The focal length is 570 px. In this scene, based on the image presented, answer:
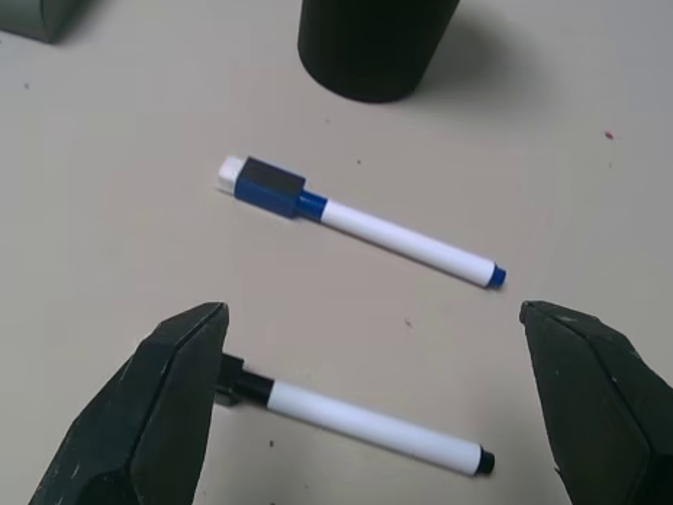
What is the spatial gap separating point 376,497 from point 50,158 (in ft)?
0.507

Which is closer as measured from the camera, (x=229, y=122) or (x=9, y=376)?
(x=9, y=376)

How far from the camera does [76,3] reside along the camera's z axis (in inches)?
9.57

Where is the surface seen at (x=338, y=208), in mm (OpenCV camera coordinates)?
(0, -16, 203)

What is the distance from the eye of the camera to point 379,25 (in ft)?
0.716

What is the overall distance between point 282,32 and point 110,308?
6.15 inches

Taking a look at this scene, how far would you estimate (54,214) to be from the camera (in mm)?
185

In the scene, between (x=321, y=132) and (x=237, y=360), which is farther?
(x=321, y=132)

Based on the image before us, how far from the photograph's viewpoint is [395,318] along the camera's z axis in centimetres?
19.3

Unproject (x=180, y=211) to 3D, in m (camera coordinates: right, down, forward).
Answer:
(-0.054, -0.014, 0.197)

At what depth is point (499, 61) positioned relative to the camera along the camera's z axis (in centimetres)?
29.1

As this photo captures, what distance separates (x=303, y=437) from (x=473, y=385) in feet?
0.194

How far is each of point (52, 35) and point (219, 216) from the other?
109 millimetres

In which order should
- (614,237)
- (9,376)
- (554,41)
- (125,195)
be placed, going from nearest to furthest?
(9,376) → (125,195) → (614,237) → (554,41)

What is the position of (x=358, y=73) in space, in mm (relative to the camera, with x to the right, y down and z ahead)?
(9, -73, 236)

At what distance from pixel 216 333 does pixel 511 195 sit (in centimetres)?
16.2

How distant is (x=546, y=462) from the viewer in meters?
0.177

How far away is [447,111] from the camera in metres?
0.260

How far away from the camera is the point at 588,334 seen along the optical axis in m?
0.101

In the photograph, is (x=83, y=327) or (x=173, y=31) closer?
(x=83, y=327)

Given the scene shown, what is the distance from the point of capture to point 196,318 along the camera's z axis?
11.0cm

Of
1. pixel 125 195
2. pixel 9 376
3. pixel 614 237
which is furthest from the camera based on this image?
pixel 614 237

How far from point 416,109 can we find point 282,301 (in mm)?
117
